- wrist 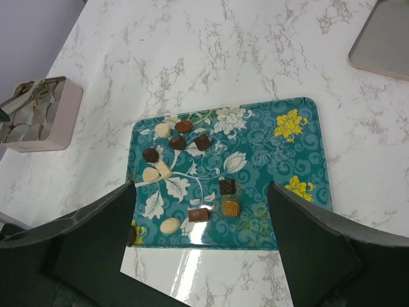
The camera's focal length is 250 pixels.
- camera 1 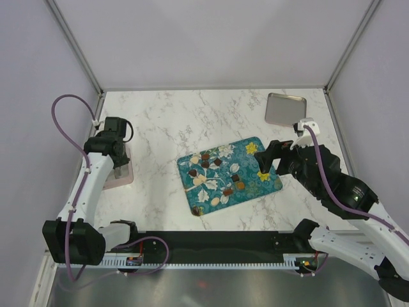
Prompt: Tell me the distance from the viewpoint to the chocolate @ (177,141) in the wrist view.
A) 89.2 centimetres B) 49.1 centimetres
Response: B)

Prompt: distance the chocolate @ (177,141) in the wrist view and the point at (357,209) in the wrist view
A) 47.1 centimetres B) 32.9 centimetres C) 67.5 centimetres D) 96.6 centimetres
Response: B)

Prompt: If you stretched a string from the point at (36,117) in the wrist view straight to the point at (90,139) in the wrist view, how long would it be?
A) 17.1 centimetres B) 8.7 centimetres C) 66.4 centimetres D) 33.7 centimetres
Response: A)

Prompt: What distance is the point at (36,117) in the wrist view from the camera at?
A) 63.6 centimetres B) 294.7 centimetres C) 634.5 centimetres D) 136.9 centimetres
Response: A)

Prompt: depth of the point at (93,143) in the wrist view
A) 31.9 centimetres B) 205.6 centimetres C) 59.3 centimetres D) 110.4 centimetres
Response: C)

